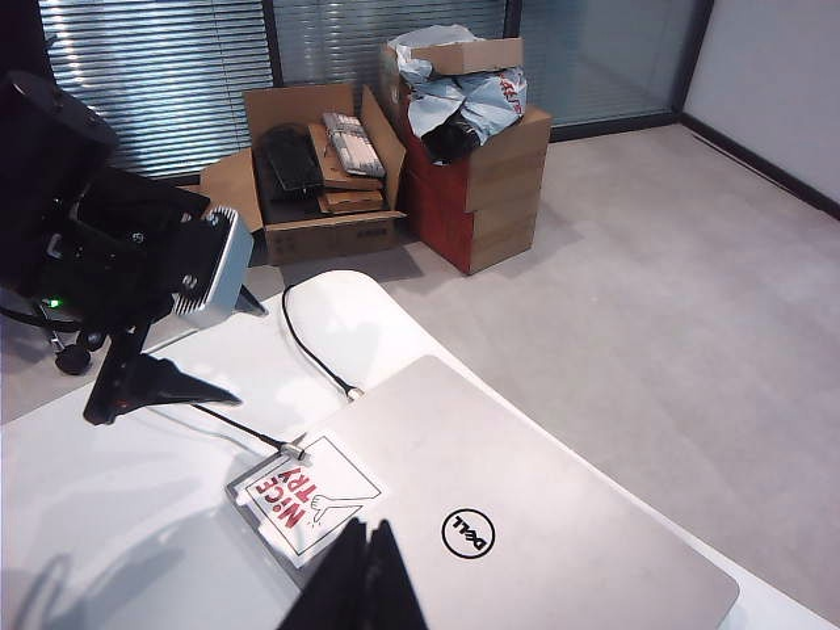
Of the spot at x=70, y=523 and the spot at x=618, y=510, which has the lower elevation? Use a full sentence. Of the spot at x=70, y=523 and the spot at x=618, y=510, the spot at x=70, y=523 is lower.
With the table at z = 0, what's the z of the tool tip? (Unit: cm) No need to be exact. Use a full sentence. The fingertips are 34 centimeters off the table.
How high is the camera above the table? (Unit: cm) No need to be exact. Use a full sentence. The lens's height over the table is 43 centimeters.
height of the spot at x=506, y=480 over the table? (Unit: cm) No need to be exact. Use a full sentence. Relative to the table, the height of the spot at x=506, y=480 is 2 centimeters.
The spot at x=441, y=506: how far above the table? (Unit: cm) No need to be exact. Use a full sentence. Relative to the table, the height of the spot at x=441, y=506 is 2 centimeters.
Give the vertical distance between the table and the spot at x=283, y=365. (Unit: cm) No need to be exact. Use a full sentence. Relative to the table, the height of the spot at x=283, y=365 is 0 centimeters.
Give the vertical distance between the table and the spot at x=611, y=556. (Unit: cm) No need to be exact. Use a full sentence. Relative to the table, the height of the spot at x=611, y=556 is 2 centimeters.
